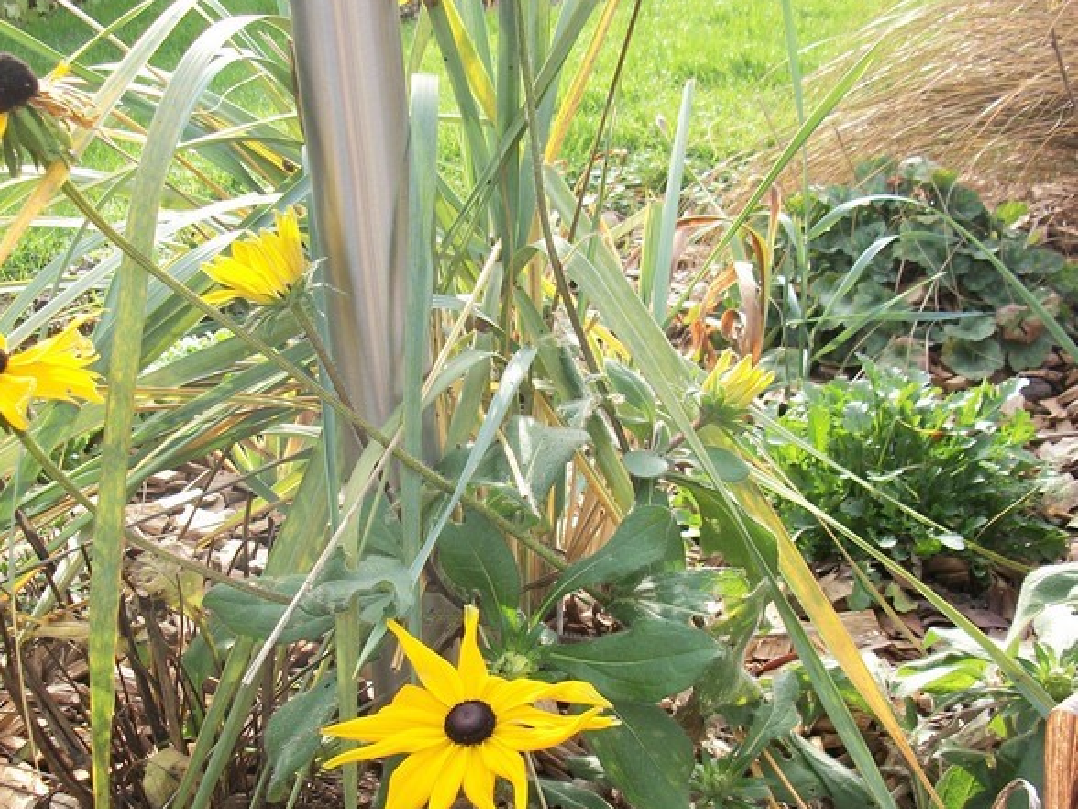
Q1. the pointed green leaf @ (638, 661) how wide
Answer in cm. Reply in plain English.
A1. Measured across, the pointed green leaf @ (638, 661) comes to 3.1 centimeters.

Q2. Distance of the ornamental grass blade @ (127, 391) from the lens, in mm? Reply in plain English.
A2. Looking through the camera, the ornamental grass blade @ (127, 391) is about 760 millimeters away.

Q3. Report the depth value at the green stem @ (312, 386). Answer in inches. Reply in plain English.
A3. The camera is separated from the green stem @ (312, 386) by 30.2 inches.

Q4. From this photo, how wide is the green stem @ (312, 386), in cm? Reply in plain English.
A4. To grasp the green stem @ (312, 386), the gripper must open about 0.4 centimeters.

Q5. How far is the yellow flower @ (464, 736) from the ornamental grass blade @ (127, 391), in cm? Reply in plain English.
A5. The straight-line distance between the yellow flower @ (464, 736) and the ornamental grass blade @ (127, 391) is 19.0 centimeters.

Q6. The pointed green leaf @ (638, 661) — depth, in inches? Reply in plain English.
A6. The camera sees the pointed green leaf @ (638, 661) at a depth of 30.8 inches.

